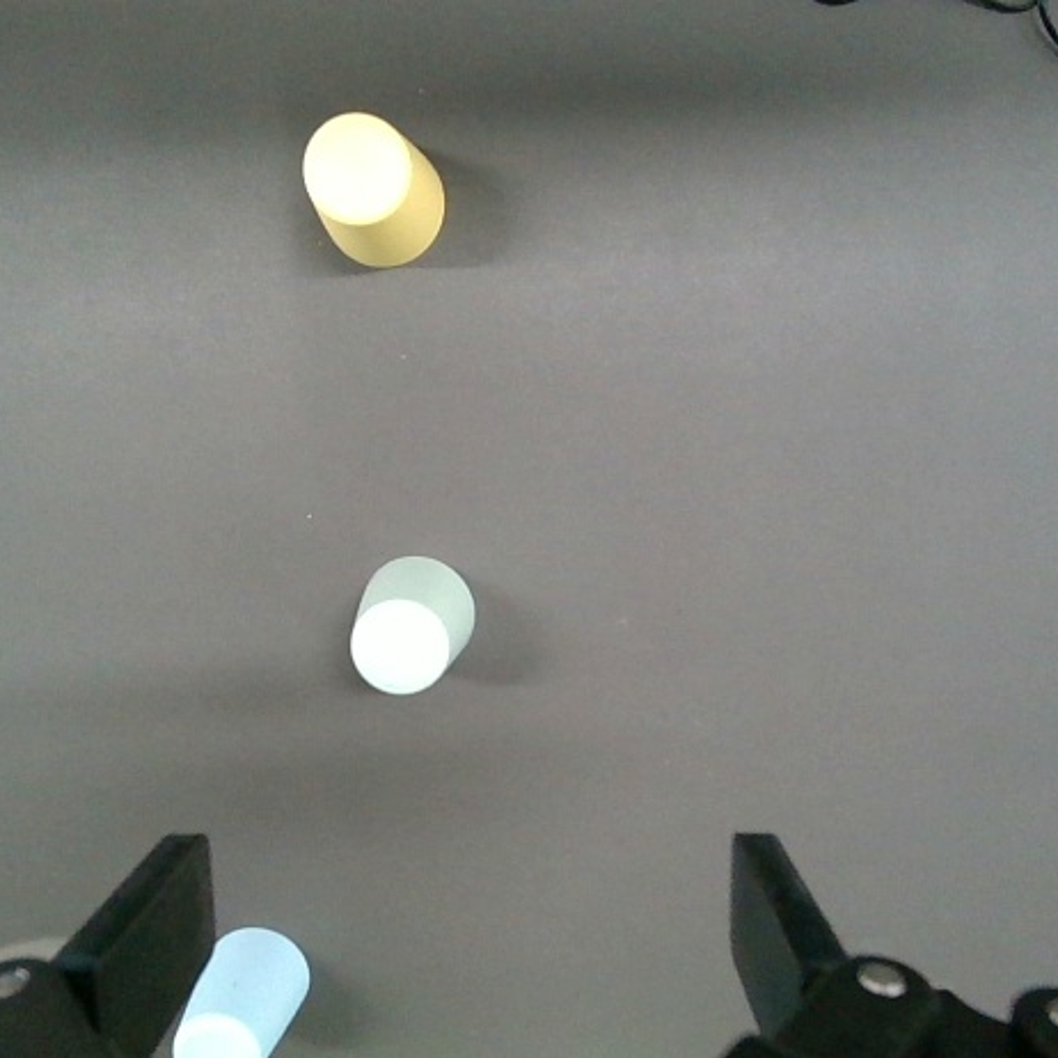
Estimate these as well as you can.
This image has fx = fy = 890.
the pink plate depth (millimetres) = No pink plate visible
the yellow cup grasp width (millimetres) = 65
